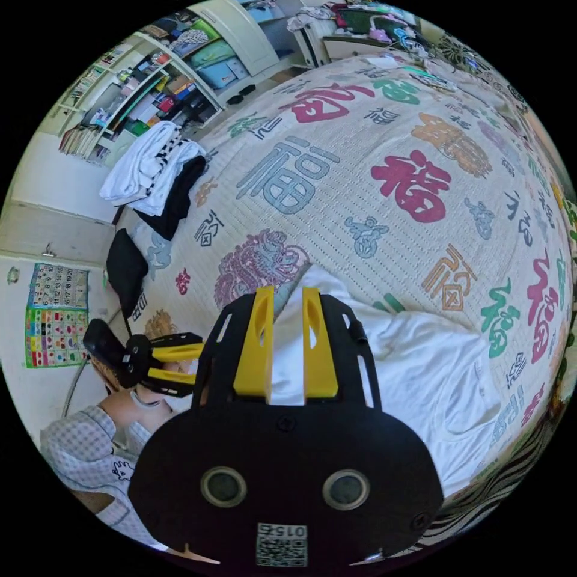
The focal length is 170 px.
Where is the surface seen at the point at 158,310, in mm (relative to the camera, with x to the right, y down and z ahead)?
(-314, 44, 349)

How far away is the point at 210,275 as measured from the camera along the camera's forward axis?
0.946 ft

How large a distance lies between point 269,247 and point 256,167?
17.3cm

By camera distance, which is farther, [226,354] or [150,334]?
[150,334]

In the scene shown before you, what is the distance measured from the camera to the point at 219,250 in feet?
0.929

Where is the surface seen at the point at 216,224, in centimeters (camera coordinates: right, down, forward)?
(-13.0, -12.9, 29.0)

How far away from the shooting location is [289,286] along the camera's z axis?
0.785 ft

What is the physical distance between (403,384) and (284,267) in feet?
0.736

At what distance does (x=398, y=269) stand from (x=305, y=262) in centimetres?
12.8

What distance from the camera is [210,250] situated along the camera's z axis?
291 millimetres

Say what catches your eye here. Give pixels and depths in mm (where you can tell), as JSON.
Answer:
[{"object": "shirt", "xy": [421, 366], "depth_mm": 152}, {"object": "wall poster", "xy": [57, 315]}]

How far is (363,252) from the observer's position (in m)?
0.209

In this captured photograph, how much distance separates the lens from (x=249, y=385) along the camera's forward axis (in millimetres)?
60

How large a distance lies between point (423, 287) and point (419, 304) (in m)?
0.023

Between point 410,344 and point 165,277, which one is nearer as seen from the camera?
point 410,344

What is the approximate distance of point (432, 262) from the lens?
17.5 cm

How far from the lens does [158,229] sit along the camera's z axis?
0.333m

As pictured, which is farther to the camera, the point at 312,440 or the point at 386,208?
the point at 386,208
